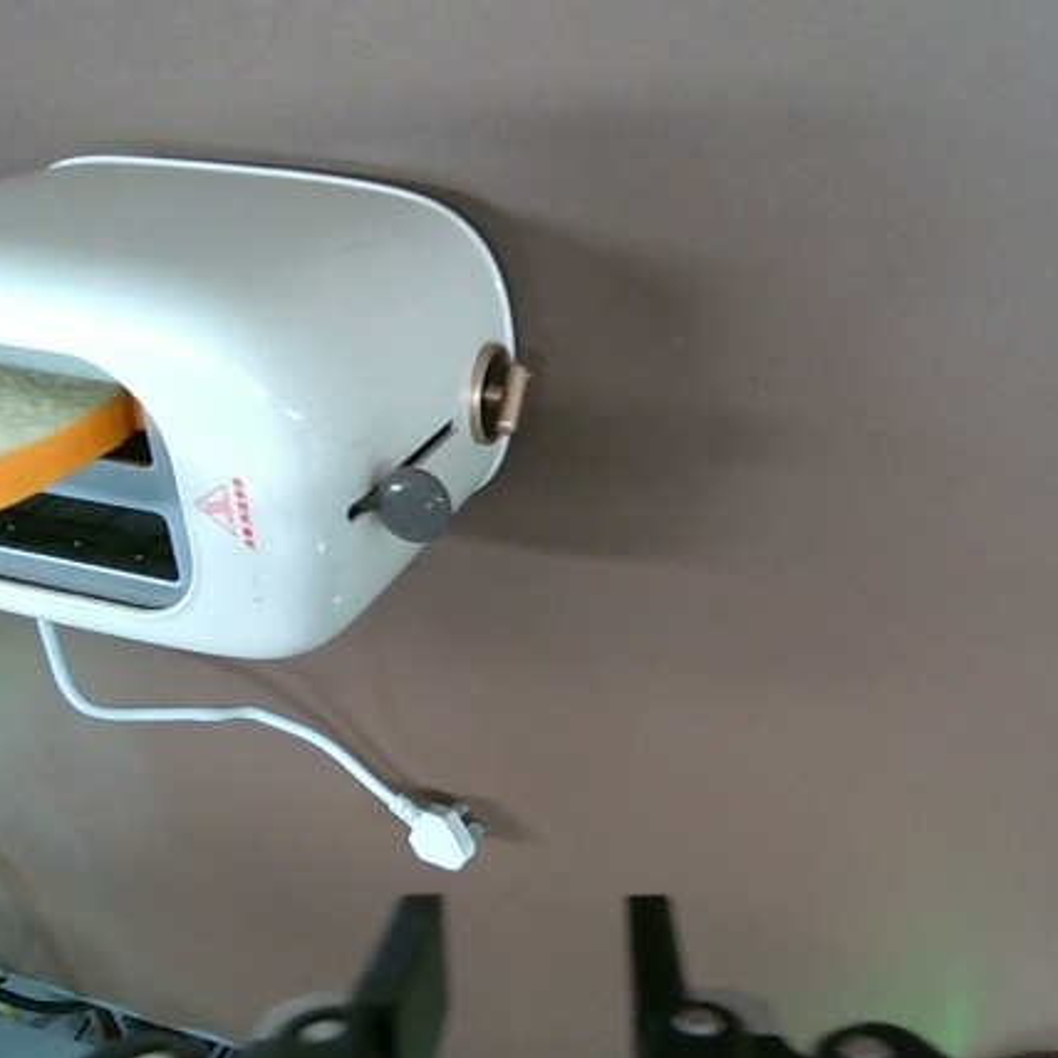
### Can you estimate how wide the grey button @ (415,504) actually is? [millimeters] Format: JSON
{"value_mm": 24}

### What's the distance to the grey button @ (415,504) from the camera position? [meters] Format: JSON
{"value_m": 0.29}

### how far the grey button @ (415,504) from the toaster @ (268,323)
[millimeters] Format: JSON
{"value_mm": 65}

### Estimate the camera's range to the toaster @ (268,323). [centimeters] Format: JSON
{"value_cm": 27}

